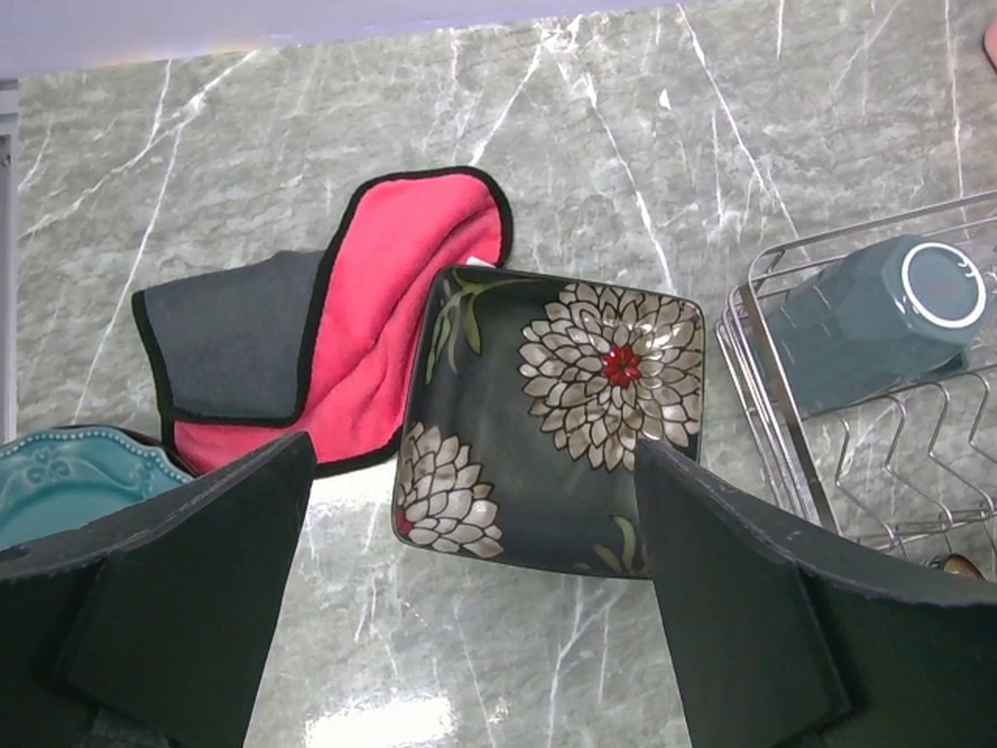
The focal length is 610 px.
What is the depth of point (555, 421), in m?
0.418
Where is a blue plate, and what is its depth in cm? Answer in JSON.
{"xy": [63, 476], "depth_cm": 38.2}
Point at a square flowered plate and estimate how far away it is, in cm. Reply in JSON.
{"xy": [546, 421], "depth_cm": 41.8}
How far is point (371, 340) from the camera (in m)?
0.422
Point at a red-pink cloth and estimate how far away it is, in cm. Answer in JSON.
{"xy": [391, 312], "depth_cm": 42.7}
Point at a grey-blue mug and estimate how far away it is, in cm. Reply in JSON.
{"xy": [873, 318], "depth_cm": 31.4}
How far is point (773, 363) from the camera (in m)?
0.331
